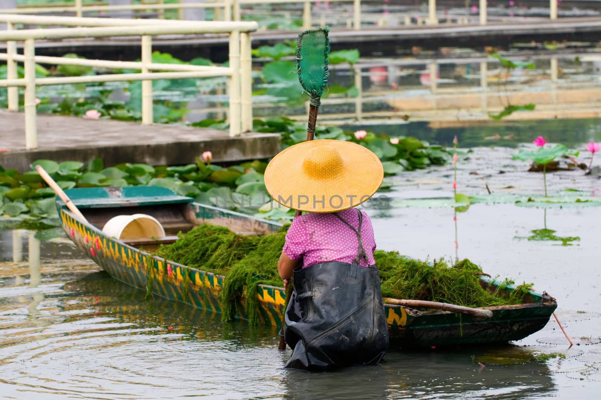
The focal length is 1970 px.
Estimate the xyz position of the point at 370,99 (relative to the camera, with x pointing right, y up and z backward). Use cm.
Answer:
(114, 163, -3209)

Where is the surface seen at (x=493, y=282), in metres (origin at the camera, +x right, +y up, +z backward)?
(0.97, -0.42, -9.96)

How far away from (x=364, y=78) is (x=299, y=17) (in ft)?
109

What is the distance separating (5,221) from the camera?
1585cm

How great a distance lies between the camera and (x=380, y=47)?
45344 millimetres

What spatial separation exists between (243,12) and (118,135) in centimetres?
5596

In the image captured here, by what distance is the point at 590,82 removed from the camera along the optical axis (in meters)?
35.1

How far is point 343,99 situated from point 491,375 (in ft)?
78.8

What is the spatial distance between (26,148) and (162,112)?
33.4ft

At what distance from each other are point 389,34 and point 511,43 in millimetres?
4024

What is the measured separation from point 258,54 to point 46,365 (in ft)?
99.7

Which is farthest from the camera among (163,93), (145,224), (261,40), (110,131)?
(261,40)

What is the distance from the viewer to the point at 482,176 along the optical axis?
62.3 feet

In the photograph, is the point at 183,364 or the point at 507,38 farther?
the point at 507,38

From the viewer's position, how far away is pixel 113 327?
10.6m

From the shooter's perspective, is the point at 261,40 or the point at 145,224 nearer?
the point at 145,224

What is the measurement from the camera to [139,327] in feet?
34.7

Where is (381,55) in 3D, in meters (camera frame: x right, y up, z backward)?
(1.88, 3.34, -45.75)

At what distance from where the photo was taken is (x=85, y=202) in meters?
14.4

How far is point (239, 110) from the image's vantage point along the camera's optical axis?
741 inches

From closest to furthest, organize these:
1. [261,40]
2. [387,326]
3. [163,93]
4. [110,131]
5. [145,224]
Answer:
[387,326] → [145,224] → [110,131] → [163,93] → [261,40]

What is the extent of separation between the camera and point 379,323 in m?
8.57
